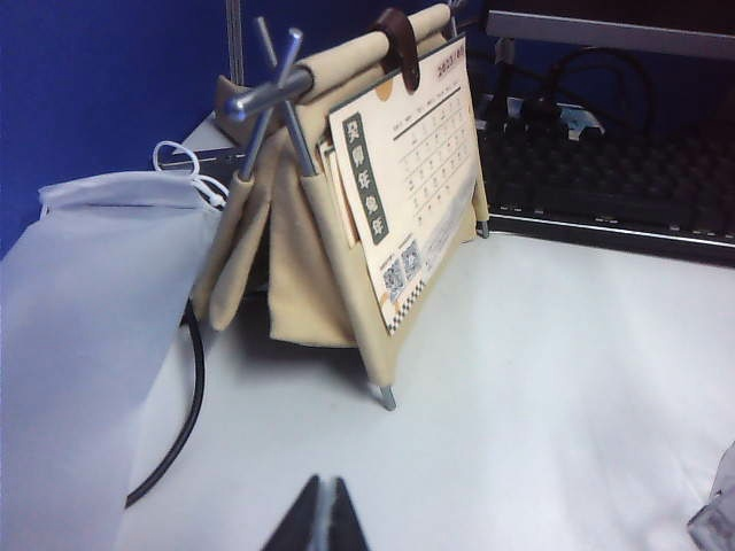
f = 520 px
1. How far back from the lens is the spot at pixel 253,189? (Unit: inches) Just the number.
8.6
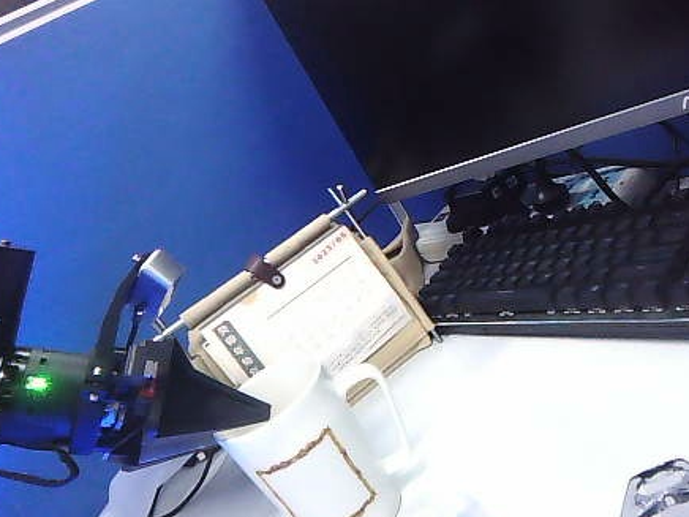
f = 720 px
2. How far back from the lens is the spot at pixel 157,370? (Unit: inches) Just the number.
17.5
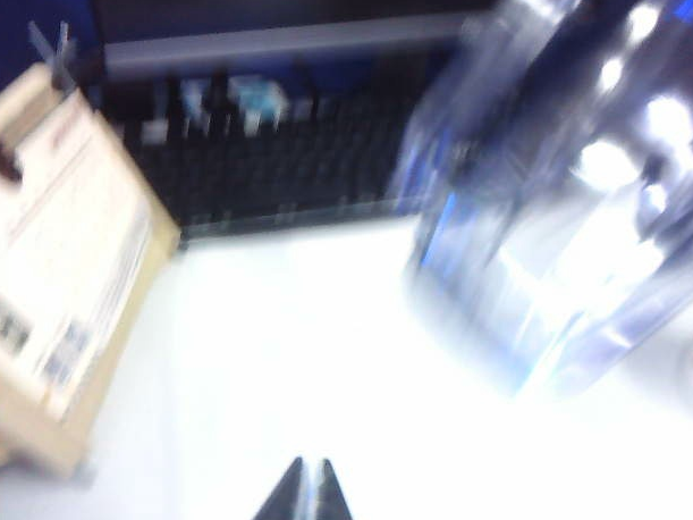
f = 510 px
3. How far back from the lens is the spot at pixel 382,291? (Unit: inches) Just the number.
16.5
